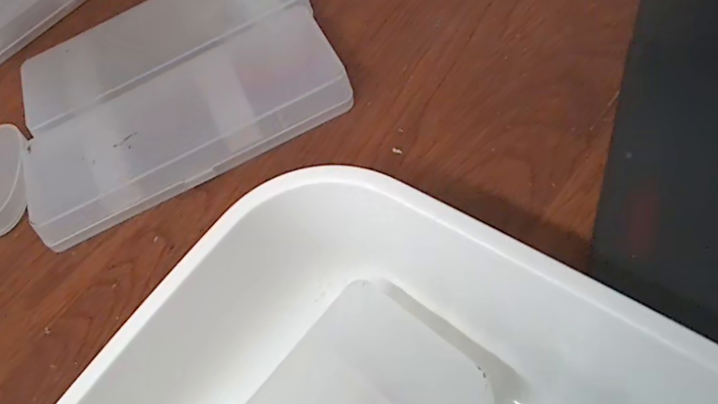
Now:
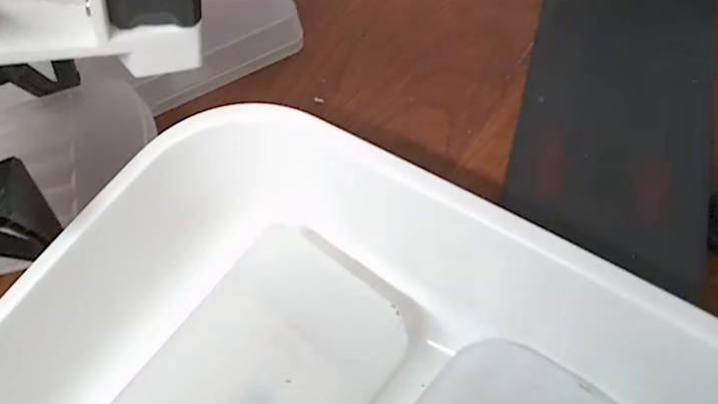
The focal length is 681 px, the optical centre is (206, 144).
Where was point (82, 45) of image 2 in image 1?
moved
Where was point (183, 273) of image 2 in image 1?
[268, 327]
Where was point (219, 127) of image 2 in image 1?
[301, 188]
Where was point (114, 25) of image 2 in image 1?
moved
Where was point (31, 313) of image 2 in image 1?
[128, 368]
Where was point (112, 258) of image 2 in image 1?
[201, 314]
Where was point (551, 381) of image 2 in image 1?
out of view
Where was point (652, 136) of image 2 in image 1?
out of view
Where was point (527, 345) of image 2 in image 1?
out of view
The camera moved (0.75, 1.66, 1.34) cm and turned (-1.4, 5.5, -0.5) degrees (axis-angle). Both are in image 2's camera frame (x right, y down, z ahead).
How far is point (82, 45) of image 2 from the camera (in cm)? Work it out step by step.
Same point in image 1: it moved, so can't triangulate
Depth by eye ≈ 22.2 cm
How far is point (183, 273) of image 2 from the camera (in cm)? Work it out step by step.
Same point in image 1: (268, 327)
Lens distortion: small, but non-square pixels can throw off triangulation
Depth by eye ≈ 28.3 cm
